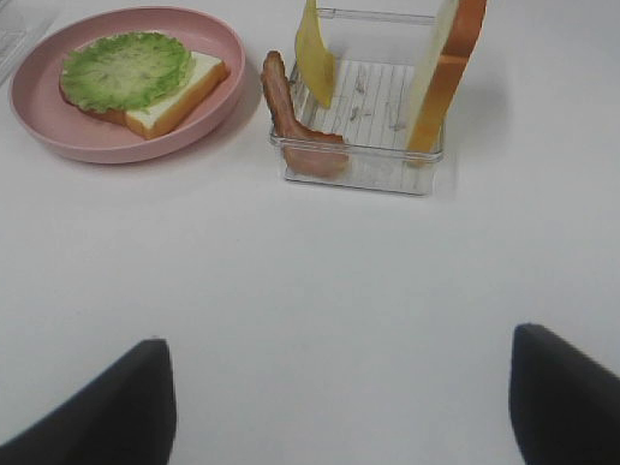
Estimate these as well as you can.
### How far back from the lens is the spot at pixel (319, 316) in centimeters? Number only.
40.8

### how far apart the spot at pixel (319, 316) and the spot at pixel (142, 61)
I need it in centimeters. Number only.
29.8

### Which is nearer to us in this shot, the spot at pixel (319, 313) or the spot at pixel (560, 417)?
spot at pixel (560, 417)

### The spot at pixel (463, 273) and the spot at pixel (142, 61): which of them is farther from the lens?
spot at pixel (142, 61)

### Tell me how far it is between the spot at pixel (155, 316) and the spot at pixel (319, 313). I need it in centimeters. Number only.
11.1

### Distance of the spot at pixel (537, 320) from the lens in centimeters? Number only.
39.9

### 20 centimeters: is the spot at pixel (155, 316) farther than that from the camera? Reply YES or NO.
YES

